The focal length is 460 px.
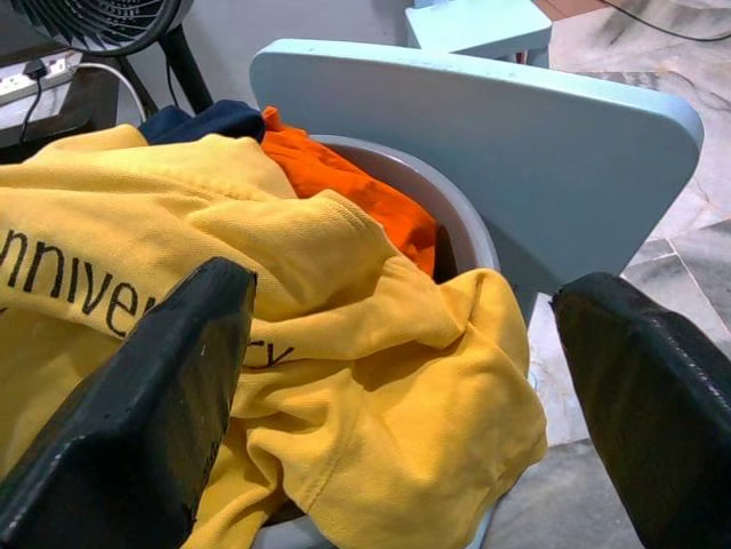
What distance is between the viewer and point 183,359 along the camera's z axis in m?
0.067

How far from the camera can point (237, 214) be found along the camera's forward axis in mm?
220

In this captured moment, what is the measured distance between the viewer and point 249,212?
0.222 m

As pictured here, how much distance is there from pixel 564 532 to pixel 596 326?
2.636 ft

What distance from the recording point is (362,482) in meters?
0.208

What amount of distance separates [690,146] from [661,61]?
1.417 m

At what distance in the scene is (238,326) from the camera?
0.092 m

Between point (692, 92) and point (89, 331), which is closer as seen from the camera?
point (89, 331)

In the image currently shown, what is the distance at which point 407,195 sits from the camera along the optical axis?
1.201ft

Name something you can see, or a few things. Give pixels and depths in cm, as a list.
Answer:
- grey basket [463, 223]: 33.2 cm

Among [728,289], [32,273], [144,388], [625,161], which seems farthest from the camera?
[728,289]

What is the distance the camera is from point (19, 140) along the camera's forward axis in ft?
2.698

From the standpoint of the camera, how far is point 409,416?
22.7 cm

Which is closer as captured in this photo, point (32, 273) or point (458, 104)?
point (32, 273)

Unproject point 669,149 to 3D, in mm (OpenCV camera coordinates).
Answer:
(191, -76, 288)

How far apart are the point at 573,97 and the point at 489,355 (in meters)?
0.181

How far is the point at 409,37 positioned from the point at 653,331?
1.339 m

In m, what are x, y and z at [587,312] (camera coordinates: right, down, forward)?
(0.043, 0.008, 0.089)
